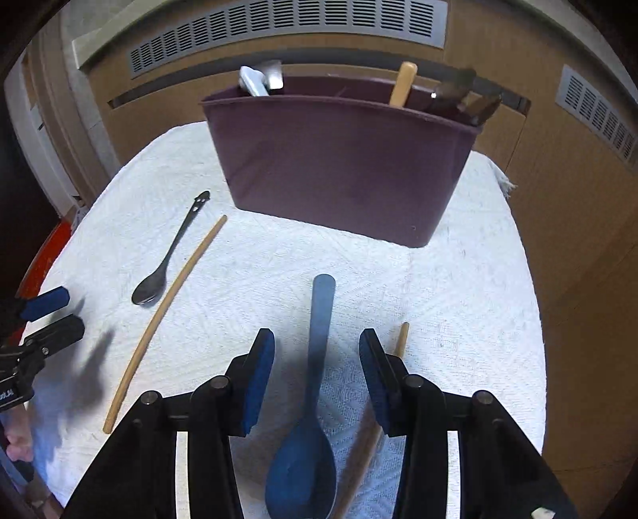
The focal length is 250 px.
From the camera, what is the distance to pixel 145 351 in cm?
13.5

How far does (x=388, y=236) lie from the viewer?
0.18m

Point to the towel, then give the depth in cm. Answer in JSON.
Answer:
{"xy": [458, 288], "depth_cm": 15.9}

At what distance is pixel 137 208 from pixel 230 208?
0.13 metres

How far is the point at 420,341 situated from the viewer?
0.14 metres

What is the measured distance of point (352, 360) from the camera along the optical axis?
134 mm

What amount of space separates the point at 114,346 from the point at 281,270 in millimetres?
149

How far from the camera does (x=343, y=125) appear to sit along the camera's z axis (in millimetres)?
119

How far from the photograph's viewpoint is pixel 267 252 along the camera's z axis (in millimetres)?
182

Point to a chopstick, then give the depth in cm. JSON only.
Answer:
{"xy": [400, 343], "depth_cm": 13.7}

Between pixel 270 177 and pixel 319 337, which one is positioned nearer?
pixel 319 337

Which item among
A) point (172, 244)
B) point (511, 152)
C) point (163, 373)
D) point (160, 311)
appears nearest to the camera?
point (163, 373)

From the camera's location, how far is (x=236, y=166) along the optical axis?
169mm

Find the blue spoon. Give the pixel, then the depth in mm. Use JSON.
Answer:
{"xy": [314, 359], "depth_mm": 135}

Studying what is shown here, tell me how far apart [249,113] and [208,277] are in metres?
0.12

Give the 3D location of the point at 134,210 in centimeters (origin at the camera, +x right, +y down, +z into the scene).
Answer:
(-21.5, -7.1, 22.4)

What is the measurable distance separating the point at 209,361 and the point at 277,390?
0.152 ft

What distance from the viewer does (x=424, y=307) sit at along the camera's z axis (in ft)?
0.50

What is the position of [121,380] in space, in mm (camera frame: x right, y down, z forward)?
(-141, 78, 120)

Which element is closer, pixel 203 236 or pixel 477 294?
pixel 477 294

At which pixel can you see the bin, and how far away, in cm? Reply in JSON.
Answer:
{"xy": [342, 171], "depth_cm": 14.6}
